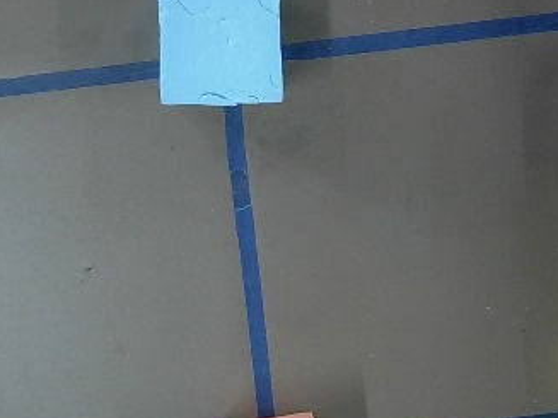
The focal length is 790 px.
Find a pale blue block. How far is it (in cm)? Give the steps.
Pixel: (217, 23)
Edge pixels: (160, 41), (278, 39)
Size in the image = sqrt((278 - 160)^2 + (41 - 39)^2) = 118 px
Real size: about 5.6 cm
Distance = focal length * real size / size in the image = 790 * 5.6 / 118 = 37.5 cm
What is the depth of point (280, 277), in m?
0.463
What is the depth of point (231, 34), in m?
0.380
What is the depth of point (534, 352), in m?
0.475
